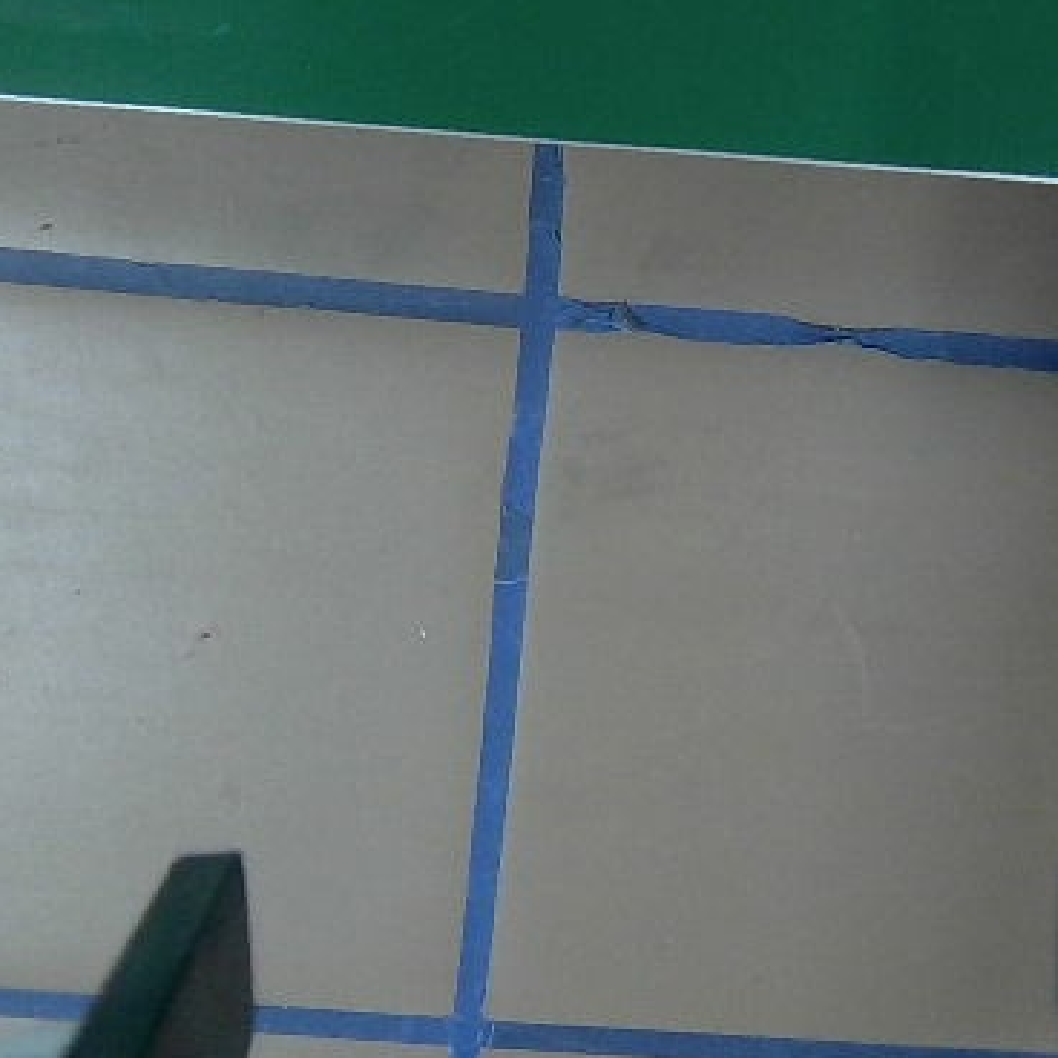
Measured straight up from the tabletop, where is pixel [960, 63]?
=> 72 millimeters
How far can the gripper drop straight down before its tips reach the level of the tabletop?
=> 257 millimeters
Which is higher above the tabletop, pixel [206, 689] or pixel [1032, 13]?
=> pixel [1032, 13]
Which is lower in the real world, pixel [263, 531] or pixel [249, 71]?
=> pixel [263, 531]
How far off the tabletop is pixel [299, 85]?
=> 72 millimeters
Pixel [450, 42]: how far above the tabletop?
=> 72 millimeters
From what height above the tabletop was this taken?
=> 405 millimeters
